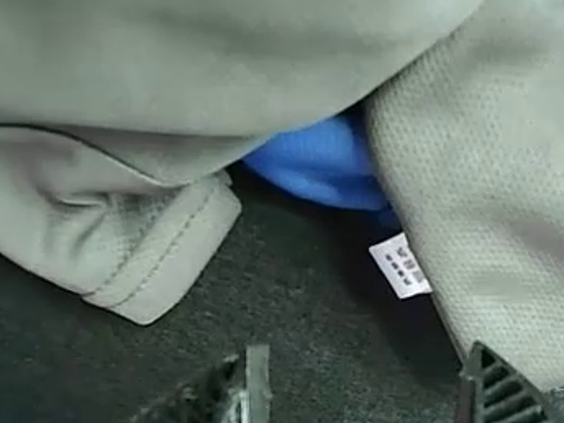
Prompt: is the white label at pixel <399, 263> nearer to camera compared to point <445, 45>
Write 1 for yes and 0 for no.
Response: 0

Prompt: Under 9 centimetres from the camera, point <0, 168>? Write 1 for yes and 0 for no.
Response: 0

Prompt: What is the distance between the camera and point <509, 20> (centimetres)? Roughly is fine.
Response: About 14 centimetres.

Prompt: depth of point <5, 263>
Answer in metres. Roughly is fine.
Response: About 0.18 metres.

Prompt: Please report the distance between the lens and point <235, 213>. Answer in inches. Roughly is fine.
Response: About 7 inches.

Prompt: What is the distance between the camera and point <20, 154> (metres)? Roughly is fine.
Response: About 0.16 metres.

